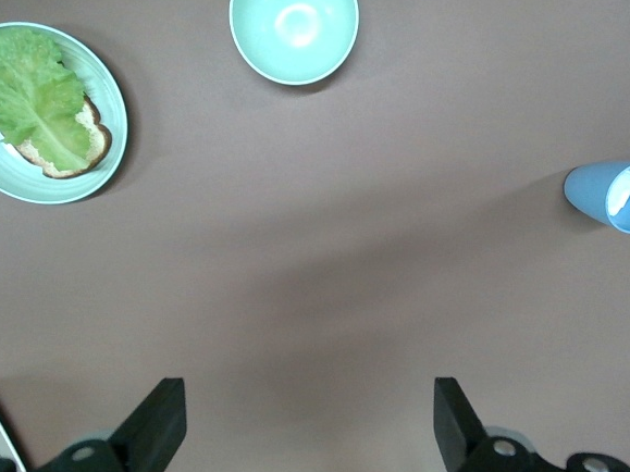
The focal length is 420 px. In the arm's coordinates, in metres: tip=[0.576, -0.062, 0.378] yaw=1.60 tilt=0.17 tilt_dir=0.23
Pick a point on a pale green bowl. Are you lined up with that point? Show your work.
Pale green bowl: at (294, 10)
Where the gripper would land: (318, 200)
Offset right in the image ≈ -0.022 m
Offset up in the image ≈ 0.221 m
Image right, in the arm's axes = (cos(yaw), sin(yaw)) = (cos(1.60), sin(1.60)) = (-0.029, 1.000)
Image up, in the arm's axes = (-sin(yaw), cos(yaw)) = (-1.000, -0.029)
Move = offset right × image right + offset up × image up = -0.022 × (-0.029, 1.000) + 0.221 × (-1.000, -0.029) = (-0.220, -0.028) m
Target = tip + move = (0.576, -0.062) + (-0.220, -0.028) = (0.356, -0.090) m
Distance to move = √((-0.220)² + (-0.028)²) = 0.222 m
Lined up (within 0.02 m)? 0.222 ≥ 0.02, so no
